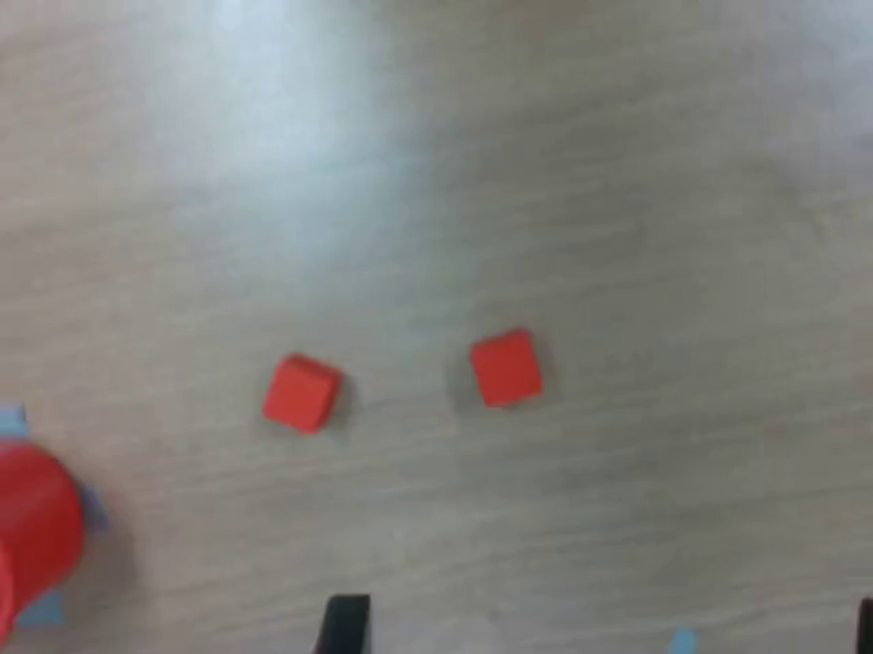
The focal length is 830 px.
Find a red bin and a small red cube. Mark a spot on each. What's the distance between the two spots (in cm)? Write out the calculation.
Red bin: at (41, 507), depth ≈ 37.9 cm
Small red cube: at (505, 360), depth ≈ 35.4 cm
Gap across the image ≈ 21.7 cm
Depth gap = 37.9 - 35.4 = 2.5 cm
Straight-line distance = sqrt(gap across the image^2 + depth gap^2) = sqrt(21.7^2 + 2.5^2) = 21.8 cm
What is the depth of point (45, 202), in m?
0.39
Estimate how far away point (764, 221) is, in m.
0.36
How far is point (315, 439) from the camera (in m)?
0.40
